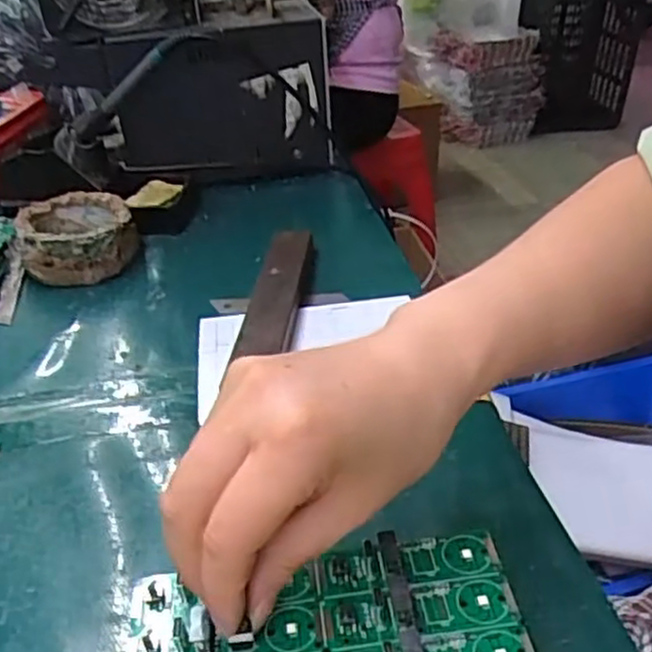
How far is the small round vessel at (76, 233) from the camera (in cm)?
56.6
